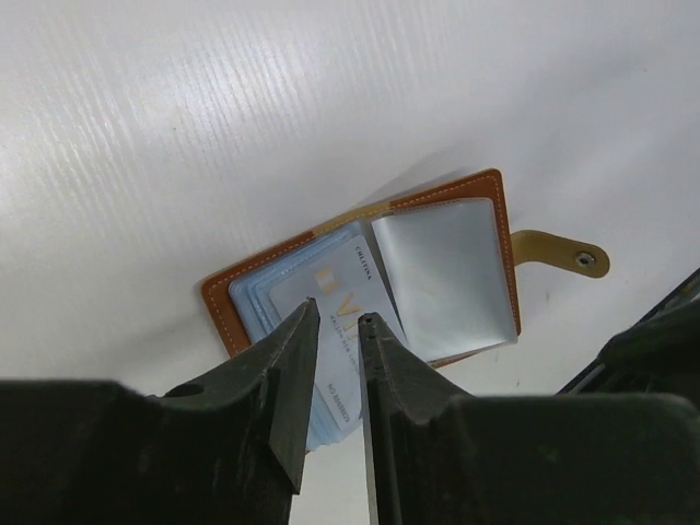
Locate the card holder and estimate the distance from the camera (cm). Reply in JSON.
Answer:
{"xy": [459, 273], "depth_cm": 21.8}

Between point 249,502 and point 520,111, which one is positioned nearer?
point 249,502

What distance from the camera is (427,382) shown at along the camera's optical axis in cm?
8.3

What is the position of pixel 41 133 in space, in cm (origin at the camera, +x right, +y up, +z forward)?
(-10.6, 4.6, 14.4)

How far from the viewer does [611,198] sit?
0.34m

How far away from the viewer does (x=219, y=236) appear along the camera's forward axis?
181 millimetres

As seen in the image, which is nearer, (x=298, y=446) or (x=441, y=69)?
(x=298, y=446)

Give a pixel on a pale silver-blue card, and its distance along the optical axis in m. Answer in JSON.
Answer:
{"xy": [330, 293], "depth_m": 0.202}

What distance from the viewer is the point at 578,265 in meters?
0.23

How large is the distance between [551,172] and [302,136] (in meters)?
0.19

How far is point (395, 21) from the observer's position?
20.9 centimetres

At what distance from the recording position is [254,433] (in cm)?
6.8

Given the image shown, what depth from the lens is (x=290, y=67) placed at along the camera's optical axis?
0.19 metres

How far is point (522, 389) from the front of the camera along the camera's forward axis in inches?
12.48

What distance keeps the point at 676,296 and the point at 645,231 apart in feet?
0.36

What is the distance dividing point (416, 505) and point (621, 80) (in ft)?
1.22

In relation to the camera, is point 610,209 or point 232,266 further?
point 610,209

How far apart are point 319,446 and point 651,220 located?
347 mm

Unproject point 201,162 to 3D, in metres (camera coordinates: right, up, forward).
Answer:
(-0.061, 0.043, 0.173)
